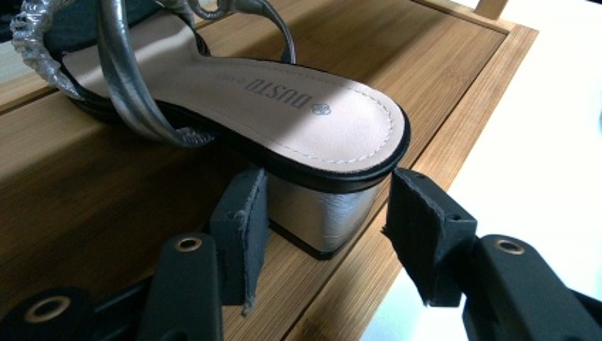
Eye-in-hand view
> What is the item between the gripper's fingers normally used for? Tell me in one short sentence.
It is worn on the foot for walking.
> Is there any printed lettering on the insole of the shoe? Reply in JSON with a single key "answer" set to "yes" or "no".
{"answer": "yes"}
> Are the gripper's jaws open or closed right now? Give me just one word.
Open
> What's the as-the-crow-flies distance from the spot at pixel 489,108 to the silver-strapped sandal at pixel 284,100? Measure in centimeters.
16.0
